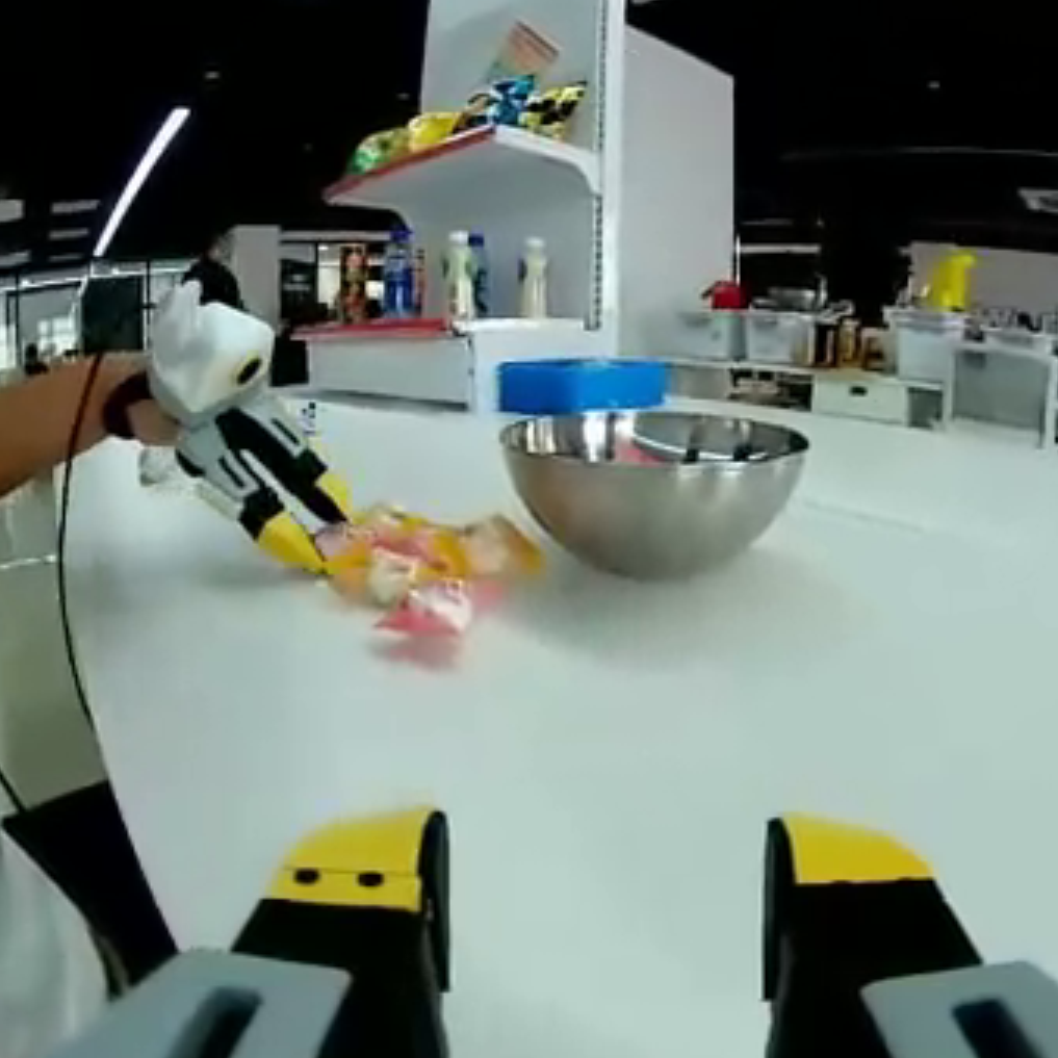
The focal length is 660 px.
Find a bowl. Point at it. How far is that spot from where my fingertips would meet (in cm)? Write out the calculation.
Where the fingertips would meet: pixel (675, 769), depth ≈ 12.8 cm
Bowl: pixel (641, 491), depth ≈ 34.1 cm
Forward = object depth - fingertip depth = 34.1 - 12.8 = 21.3 cm
Right of the fingertips ≈ -0.1 cm
Down from the fingertips ≈ -6.0 cm
Straight-line distance = √(forward² + right² + down²) = √(21.3² + (-0.1)² + (-6.0)²) = 22.1 cm
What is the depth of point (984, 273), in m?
6.213
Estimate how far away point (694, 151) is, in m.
3.267
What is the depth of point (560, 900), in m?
0.172
